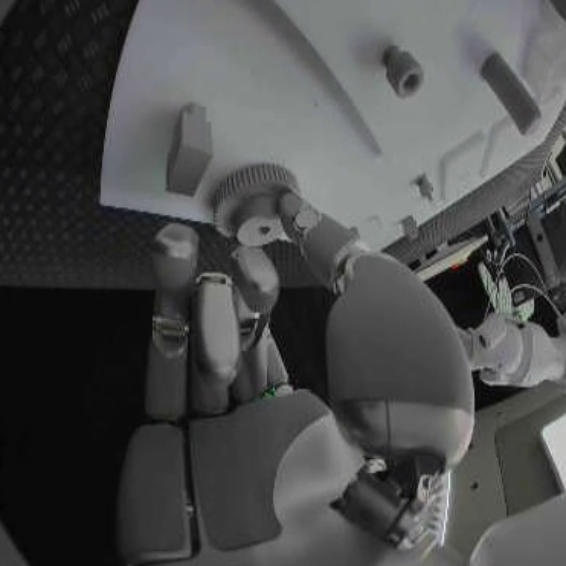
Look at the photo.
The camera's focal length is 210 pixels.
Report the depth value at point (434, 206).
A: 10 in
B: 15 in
A
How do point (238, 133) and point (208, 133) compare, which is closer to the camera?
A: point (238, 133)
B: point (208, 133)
B
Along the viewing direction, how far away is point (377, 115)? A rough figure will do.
3 in
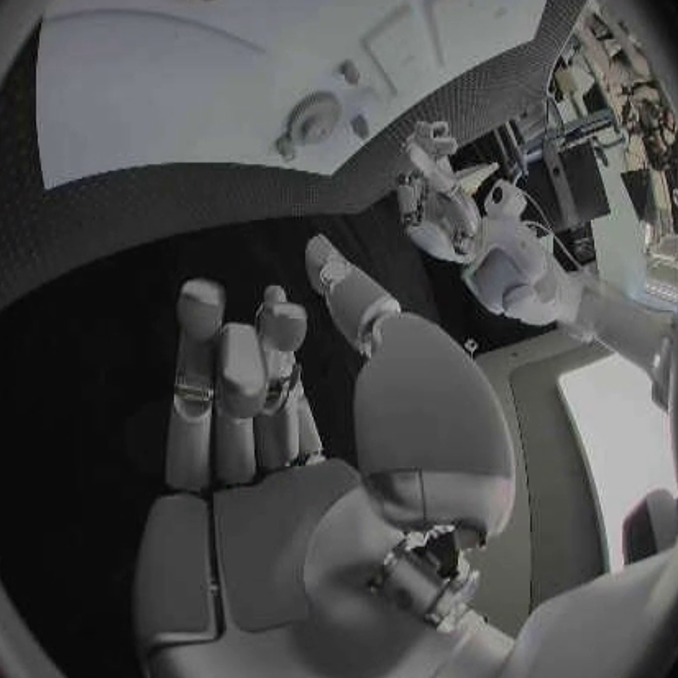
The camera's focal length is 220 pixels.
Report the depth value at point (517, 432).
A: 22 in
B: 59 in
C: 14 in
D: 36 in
B
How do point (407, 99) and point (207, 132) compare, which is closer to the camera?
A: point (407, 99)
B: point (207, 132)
B
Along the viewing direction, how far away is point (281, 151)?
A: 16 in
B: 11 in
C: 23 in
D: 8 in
D
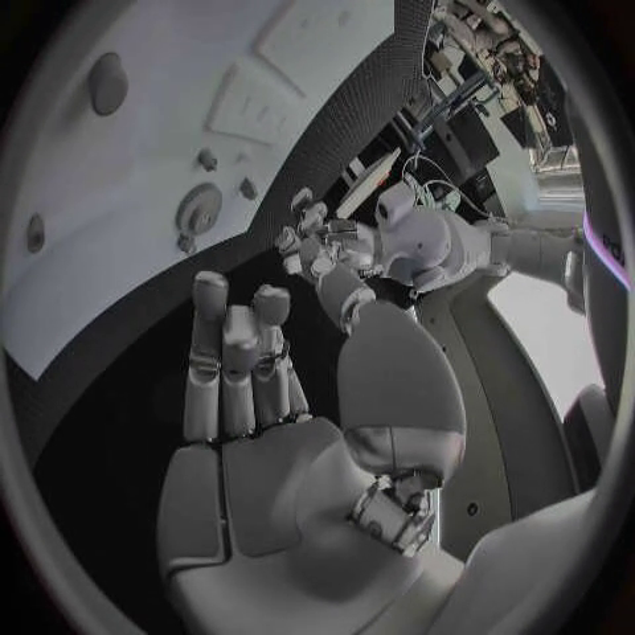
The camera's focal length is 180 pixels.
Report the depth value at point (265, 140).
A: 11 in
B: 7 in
B
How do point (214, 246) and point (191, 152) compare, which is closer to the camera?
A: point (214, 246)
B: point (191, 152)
B
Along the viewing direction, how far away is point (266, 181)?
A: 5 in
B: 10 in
B
